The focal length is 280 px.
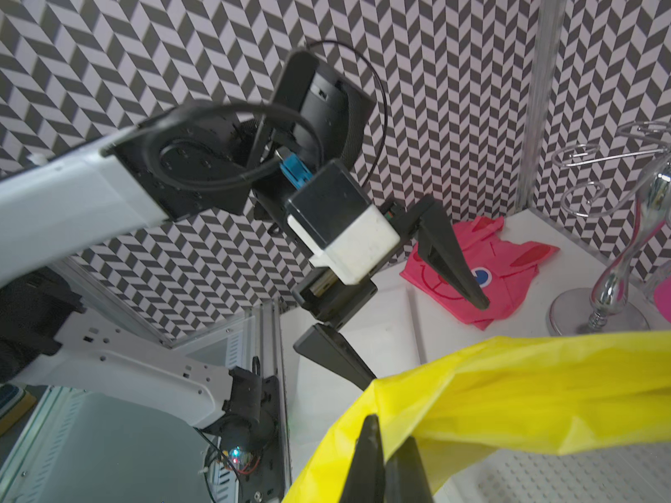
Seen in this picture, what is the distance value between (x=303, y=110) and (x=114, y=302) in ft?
2.149

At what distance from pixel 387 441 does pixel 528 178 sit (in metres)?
0.810

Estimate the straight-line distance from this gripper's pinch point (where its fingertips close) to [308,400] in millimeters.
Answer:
470

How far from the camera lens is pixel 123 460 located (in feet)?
1.733

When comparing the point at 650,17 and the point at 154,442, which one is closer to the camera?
the point at 650,17

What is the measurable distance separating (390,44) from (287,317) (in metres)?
0.551

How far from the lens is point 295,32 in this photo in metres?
0.462

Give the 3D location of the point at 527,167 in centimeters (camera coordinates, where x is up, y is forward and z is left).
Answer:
(19.6, 68.1, -48.4)

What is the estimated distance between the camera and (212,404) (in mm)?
387

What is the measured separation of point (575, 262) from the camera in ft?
1.855

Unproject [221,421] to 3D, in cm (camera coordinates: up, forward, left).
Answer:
(-22.9, 41.3, 16.2)

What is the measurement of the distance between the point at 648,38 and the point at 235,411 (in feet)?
2.599

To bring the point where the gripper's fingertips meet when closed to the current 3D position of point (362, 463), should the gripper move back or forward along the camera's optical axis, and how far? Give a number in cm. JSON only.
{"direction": "back", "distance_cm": 2.3}

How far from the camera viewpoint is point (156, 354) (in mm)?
355

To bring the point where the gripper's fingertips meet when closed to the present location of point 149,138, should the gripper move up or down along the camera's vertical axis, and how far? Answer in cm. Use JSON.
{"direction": "up", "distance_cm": 11.8}

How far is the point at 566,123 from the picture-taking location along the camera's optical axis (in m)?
0.556

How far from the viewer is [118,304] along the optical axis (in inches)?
25.41

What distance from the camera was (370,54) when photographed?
0.505 m

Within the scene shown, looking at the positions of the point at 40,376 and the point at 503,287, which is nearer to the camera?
the point at 40,376

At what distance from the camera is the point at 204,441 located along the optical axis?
1.676ft

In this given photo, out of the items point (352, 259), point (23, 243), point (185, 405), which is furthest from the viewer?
point (185, 405)

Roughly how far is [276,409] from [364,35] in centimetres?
63.2

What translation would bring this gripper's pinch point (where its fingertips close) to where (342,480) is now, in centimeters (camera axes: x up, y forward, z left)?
(-2.1, 0.3, 0.9)

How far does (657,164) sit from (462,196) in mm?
443

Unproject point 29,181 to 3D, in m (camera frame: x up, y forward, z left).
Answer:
(0.041, 0.192, 0.191)

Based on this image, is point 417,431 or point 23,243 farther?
point 23,243

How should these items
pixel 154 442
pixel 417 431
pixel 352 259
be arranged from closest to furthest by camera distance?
1. pixel 417 431
2. pixel 352 259
3. pixel 154 442
